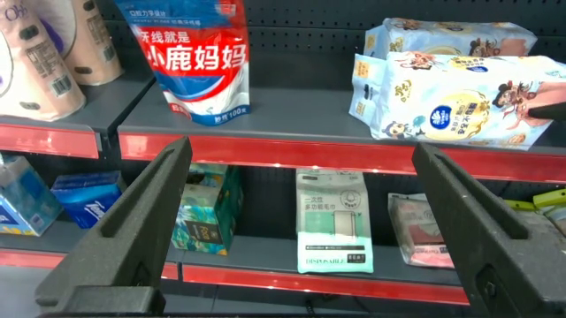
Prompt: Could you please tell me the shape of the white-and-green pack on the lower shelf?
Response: It is an upright rectangle.

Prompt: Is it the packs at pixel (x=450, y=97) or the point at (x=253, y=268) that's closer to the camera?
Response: The packs at pixel (x=450, y=97).

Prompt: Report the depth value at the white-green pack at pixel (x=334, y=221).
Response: 656 mm.

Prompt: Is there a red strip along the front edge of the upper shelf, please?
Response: Yes, a red strip runs along the front edge of the upper shelf.

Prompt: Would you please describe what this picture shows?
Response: The picture shows two dark shelves with red front edges holding various packaged goods, with the dark jaws of a gripper in the foreground.

